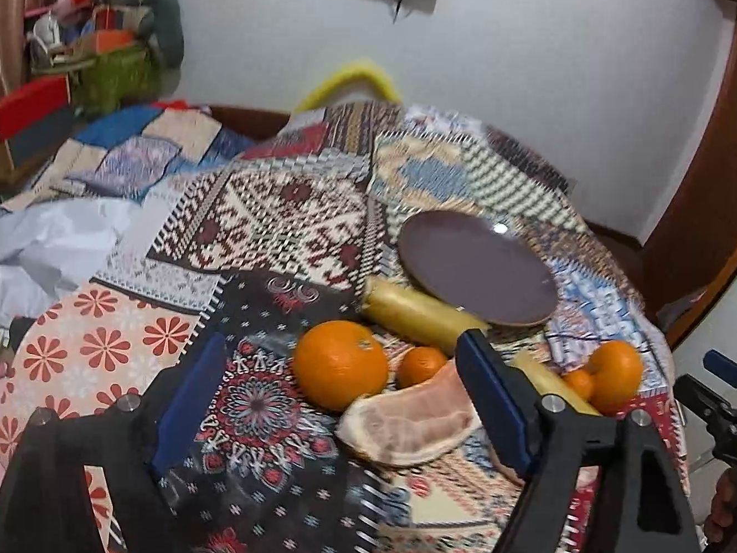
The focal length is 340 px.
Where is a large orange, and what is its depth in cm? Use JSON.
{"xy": [340, 364], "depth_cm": 18.9}
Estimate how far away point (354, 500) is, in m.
0.149
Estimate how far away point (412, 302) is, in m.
0.263
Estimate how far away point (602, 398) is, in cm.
20.4
